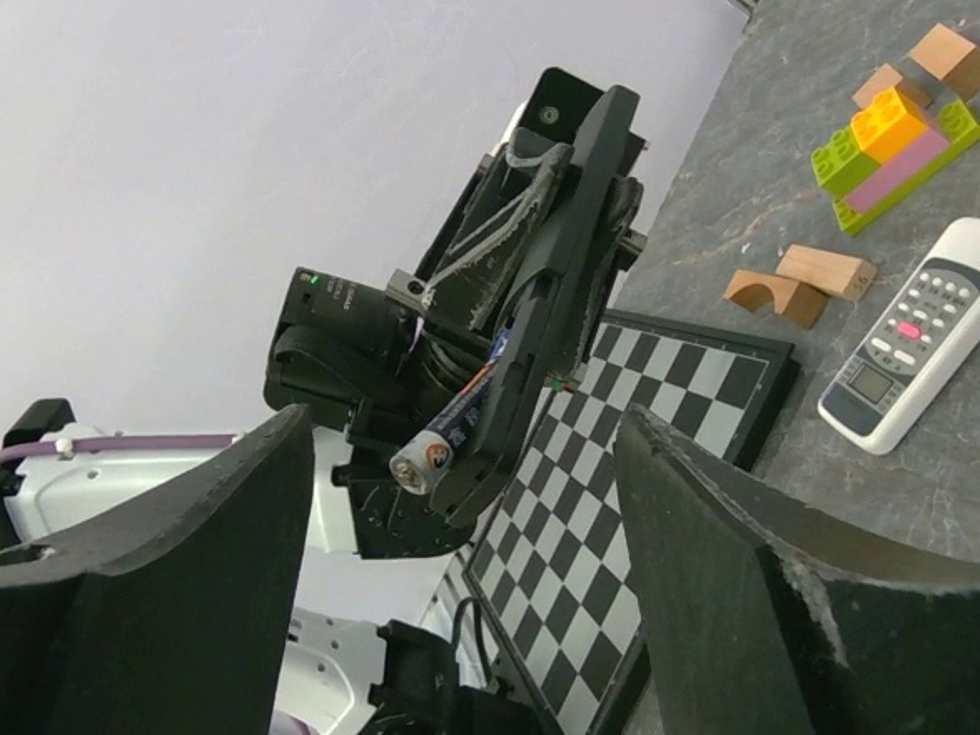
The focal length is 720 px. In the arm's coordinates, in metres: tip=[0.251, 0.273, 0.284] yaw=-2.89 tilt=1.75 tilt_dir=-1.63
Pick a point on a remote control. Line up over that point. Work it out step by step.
Remote control: at (974, 271)
Spot straight below the gripper: (483, 427)
Error right in the image: about 0.078 m
Error up in the image: about 0.209 m
Image right, in the arm's axes = (cos(yaw), sin(yaw)) = (cos(-2.89), sin(-2.89)) = (-0.969, -0.249)
Image up, in the arm's axes = (-sin(yaw), cos(yaw)) = (0.249, -0.969)
Move = error right * image right + error up * image up = 0.078 * (-0.969, -0.249) + 0.209 * (0.249, -0.969) = (-0.024, -0.222) m
Target = tip + move = (0.251, 0.273) + (-0.024, -0.222) = (0.227, 0.051) m
Length of the move = sqrt((-0.024)^2 + (-0.222)^2) = 0.223 m
Lined up before moving (within 0.02 m)? 0.223 >= 0.02, so no
